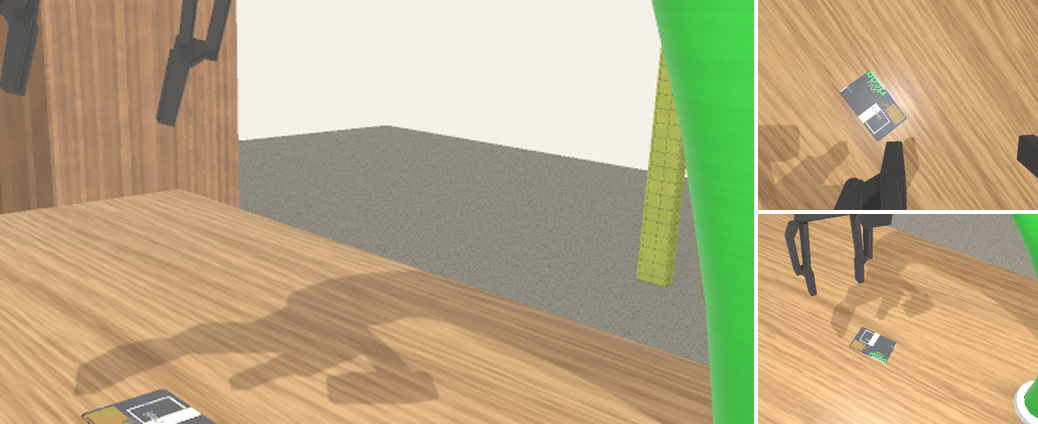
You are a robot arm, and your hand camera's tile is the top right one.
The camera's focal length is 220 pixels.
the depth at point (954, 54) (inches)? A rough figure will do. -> ~13 inches.
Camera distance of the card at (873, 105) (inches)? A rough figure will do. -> ~12 inches.
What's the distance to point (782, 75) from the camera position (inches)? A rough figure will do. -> ~11 inches.
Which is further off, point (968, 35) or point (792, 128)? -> Point (968, 35).
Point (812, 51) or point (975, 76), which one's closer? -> Point (812, 51).
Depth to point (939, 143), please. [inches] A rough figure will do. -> ~12 inches.
